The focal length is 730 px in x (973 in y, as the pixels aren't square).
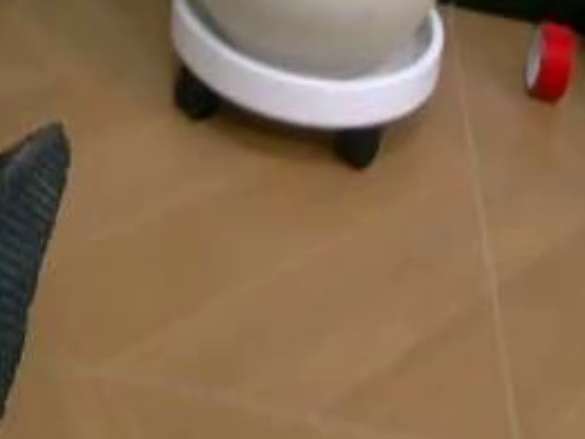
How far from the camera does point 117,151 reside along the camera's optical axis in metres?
0.943

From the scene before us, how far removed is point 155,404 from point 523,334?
411 millimetres

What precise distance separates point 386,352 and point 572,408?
7.73 inches

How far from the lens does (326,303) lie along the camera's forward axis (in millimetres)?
815

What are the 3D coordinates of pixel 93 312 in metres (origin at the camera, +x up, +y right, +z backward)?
(-0.071, -0.204, -0.758)

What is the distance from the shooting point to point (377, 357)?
2.532 ft

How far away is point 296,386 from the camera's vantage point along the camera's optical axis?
733mm

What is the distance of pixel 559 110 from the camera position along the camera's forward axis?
117.4 cm

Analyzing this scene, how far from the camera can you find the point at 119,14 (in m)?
1.185

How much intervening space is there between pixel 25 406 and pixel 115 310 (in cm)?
12.2

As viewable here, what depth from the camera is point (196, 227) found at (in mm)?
867

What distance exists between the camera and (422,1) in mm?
907

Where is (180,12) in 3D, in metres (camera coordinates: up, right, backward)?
(0.211, -0.151, -0.978)

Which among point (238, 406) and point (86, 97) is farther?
point (86, 97)

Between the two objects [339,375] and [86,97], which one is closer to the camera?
[339,375]

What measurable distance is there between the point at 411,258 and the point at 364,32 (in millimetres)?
215

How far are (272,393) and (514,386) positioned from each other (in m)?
0.258

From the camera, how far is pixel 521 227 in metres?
0.956

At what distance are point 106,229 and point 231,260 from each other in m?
0.147

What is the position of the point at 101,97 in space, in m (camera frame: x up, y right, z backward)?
(0.129, -0.266, -1.017)
